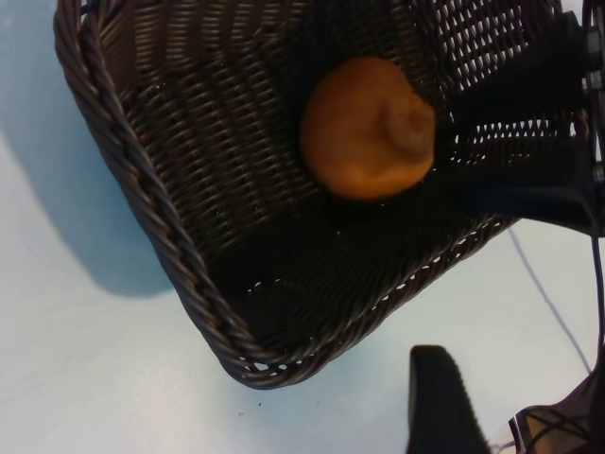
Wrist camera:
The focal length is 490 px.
Tell me which of pixel <421, 280> and pixel <519, 44> sits nearer to the lens. Reply in plain English. Should be pixel <421, 280>.
Estimate the distance that separates pixel <371, 60> and pixel <465, 145>. Reply in plain English. Just about 9.1 centimeters.
distance from camera to pixel <371, 60>? Reply in plain English. I'd estimate 27.3 centimeters.
please estimate depth for pixel <409, 43>
Reply in plain English. Roughly 31.1 centimeters from the viewpoint.
How far is pixel <465, 145> from where the picture was taken? Reply in plain English. Depth: 31.9 centimeters.
Pixel <287, 270> is how far from the camera? Reply in plain English. About 26.7 centimeters from the camera.
